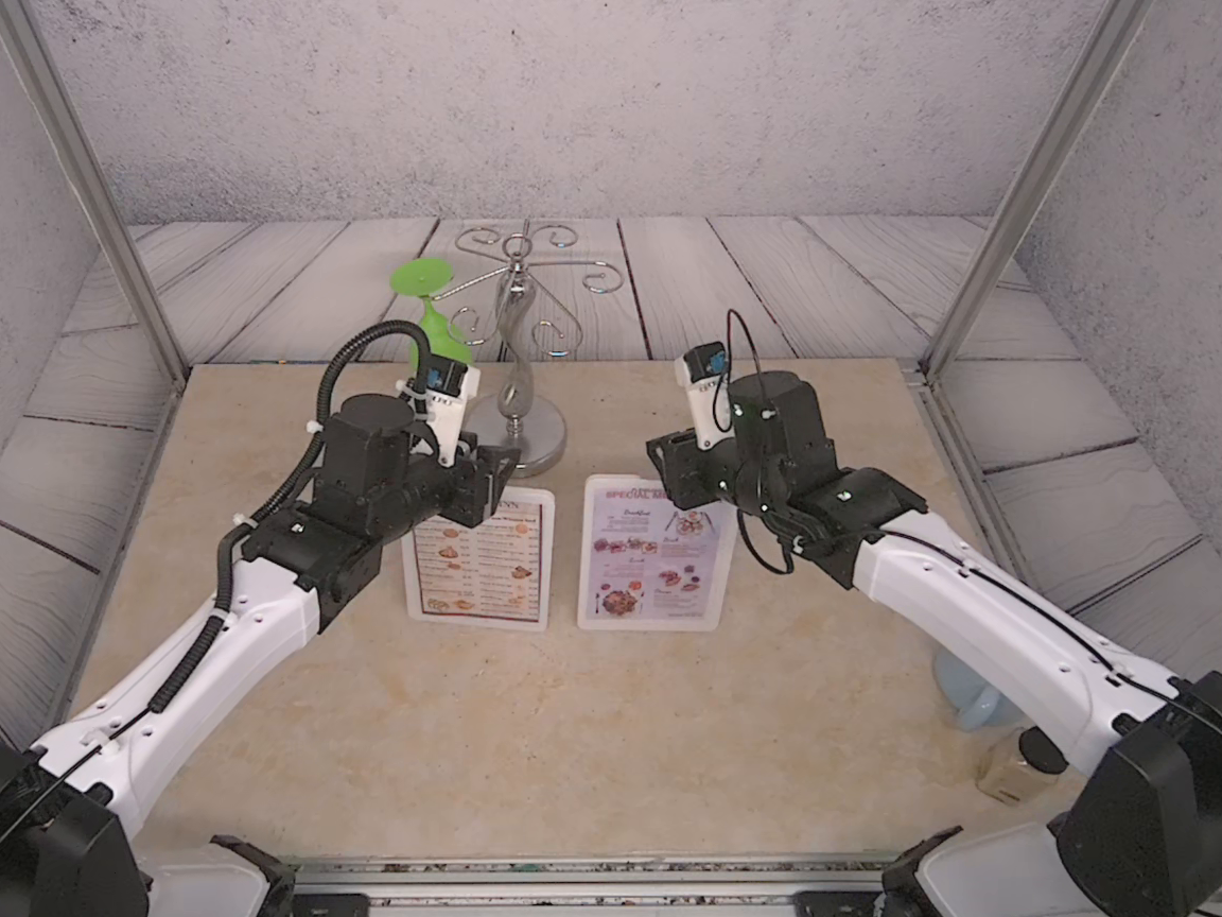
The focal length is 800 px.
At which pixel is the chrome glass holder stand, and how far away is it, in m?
(526, 426), 1.135 m
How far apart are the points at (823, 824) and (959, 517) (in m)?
0.468
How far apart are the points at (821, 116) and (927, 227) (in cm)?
24.9
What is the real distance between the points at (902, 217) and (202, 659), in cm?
102.4
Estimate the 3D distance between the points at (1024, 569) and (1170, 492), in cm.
25.6
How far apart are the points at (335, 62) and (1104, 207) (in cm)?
90.0
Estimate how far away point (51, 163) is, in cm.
95.8
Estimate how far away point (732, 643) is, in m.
0.947
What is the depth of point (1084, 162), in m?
0.951
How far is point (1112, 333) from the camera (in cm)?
91.6
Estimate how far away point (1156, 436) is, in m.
0.857
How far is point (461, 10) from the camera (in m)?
0.879
